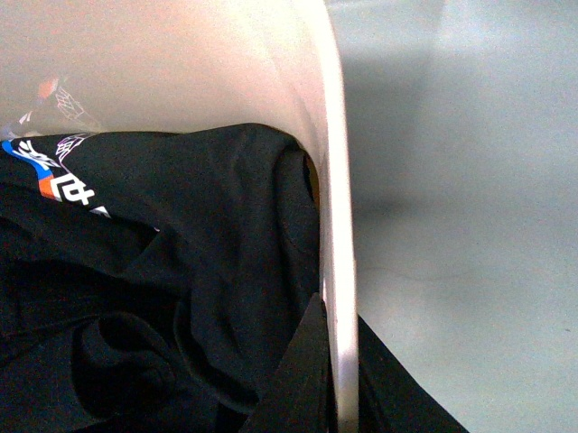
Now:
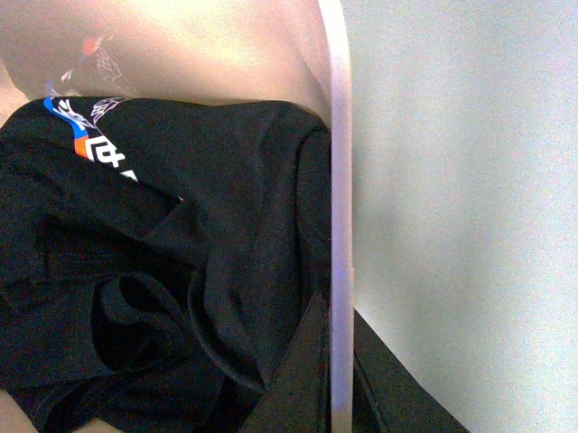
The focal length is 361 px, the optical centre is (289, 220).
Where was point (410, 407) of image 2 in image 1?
on the gripper
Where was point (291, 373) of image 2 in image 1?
on the gripper
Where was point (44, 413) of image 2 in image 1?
out of view
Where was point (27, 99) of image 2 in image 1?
out of view
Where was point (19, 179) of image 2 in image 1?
out of view
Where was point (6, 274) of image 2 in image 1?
out of view
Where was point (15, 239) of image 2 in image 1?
out of view
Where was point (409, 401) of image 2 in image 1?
on the gripper
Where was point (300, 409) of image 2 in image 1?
on the gripper
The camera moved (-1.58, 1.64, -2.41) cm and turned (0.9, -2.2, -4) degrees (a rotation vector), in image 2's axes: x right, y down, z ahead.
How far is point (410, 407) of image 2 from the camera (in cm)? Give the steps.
Same point in image 1: it moves with the camera, so can't triangulate
Depth ≈ 6.3 cm
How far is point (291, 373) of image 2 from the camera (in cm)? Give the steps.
Same point in image 1: it moves with the camera, so can't triangulate
Depth ≈ 6.9 cm
